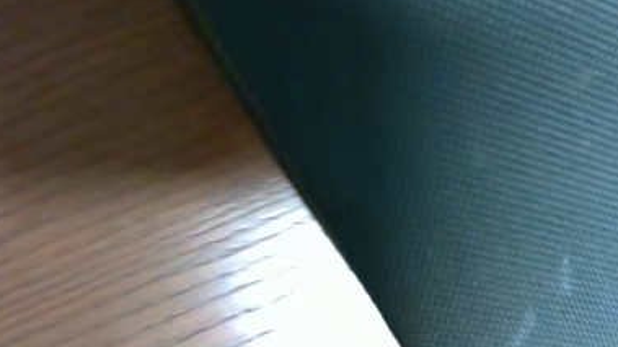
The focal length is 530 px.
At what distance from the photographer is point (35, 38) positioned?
0.128m

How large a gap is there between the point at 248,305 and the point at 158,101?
5.8cm

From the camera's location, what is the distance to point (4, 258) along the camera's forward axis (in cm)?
13.6

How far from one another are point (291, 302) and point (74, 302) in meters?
0.055

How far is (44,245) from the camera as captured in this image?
13.7 centimetres

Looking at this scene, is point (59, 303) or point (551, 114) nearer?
point (551, 114)

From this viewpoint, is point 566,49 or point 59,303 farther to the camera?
point 59,303

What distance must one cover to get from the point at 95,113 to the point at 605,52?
11.0 centimetres

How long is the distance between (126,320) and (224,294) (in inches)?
1.00

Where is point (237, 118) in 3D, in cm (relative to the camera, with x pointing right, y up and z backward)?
(-1.7, 1.4, -13.7)

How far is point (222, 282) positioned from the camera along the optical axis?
0.145 meters

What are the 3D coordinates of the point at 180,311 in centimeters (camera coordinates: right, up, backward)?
(-3.4, -3.7, -14.5)

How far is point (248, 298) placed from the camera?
0.147 metres

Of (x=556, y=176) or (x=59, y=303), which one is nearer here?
(x=556, y=176)

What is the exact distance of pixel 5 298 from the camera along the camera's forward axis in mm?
138

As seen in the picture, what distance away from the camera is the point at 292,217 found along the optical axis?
0.145 meters

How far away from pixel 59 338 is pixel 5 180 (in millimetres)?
42

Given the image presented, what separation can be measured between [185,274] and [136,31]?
6.1 cm

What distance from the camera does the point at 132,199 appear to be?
0.451 feet

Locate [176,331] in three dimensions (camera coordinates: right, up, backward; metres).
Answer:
(-0.035, -0.043, -0.146)

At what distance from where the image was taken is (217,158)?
13.9cm
